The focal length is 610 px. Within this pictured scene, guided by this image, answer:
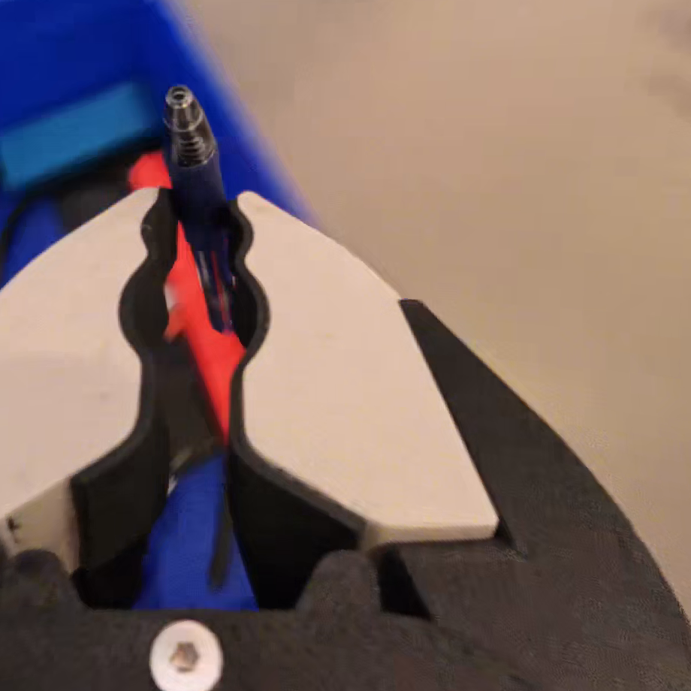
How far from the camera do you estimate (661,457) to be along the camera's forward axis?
337mm

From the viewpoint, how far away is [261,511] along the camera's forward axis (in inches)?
3.00

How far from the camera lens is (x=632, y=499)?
0.33m

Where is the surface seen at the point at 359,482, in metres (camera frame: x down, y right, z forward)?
(0.014, 0.000, 0.074)

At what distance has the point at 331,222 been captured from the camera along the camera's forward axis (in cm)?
33.1

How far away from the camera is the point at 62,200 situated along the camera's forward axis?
301 millimetres

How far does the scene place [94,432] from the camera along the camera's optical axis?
0.232 ft

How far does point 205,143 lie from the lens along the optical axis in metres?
0.12

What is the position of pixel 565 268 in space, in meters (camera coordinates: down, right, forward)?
(-0.046, 0.108, 0.348)

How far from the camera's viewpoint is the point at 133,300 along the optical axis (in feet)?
0.30

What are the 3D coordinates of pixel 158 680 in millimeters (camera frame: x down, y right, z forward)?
(26, -16, 52)

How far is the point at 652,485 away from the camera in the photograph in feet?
1.10
